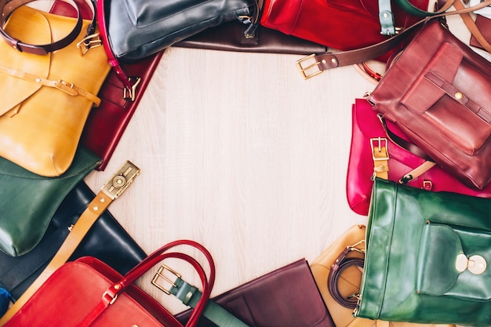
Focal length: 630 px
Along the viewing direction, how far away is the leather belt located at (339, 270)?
Roughly 1.32 m
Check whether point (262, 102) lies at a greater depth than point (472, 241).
Yep
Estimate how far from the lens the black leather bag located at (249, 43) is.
Roughly 1.40 m
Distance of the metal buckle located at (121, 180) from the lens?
Roughly 1.34 m
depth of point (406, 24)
Roughly 1.37 m
